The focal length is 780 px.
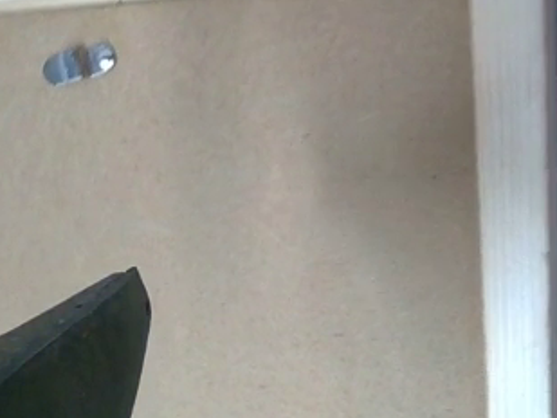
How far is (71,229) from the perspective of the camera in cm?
24.4

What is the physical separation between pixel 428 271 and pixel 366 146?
0.035 metres

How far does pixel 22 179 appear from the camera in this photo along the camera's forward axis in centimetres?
24.7

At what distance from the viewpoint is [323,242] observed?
20.7 cm

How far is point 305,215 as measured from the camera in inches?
8.17

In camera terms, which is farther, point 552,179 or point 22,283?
point 22,283

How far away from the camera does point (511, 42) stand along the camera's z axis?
0.172 metres

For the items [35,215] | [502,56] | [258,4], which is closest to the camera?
[502,56]

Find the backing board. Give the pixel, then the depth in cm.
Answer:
[148, 181], 22.7 cm

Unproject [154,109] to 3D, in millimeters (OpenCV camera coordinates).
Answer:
(-33, -28, 220)

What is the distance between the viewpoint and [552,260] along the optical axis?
18.0cm

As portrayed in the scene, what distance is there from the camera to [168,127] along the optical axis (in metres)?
0.220

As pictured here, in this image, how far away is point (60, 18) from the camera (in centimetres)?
22.6

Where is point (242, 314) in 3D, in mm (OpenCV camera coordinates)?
(-9, 30, 224)

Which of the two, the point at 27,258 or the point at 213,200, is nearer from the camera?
the point at 213,200

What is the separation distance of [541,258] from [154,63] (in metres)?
0.115

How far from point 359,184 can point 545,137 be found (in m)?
0.048

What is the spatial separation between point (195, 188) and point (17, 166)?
0.062 metres
